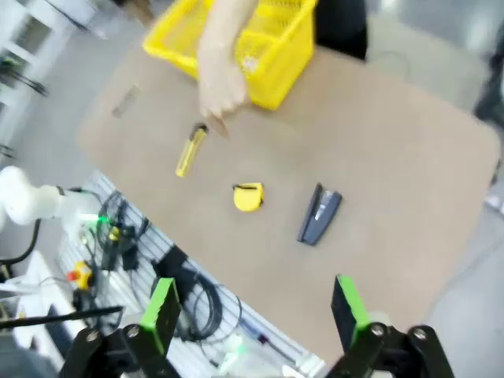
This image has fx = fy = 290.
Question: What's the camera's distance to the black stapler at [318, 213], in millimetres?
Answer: 528 millimetres.

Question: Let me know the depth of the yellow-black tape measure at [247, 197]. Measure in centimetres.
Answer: 58.8 centimetres.

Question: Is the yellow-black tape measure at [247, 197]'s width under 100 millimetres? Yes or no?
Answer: Yes.

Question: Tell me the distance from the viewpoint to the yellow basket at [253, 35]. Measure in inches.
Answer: 27.5 inches.

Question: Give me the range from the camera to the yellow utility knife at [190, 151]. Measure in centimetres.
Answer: 68.6 centimetres.

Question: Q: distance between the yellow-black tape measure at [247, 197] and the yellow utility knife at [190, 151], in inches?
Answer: 8.1 inches.

